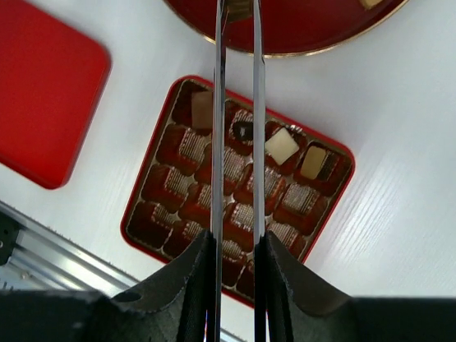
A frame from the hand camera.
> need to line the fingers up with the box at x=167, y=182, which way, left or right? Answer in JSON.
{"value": "left"}
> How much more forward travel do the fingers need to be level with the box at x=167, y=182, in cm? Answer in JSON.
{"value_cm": 15.4}
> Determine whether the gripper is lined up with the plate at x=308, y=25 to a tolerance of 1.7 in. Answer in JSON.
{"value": false}
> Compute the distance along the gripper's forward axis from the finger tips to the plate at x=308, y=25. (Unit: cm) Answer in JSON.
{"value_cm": 24.2}
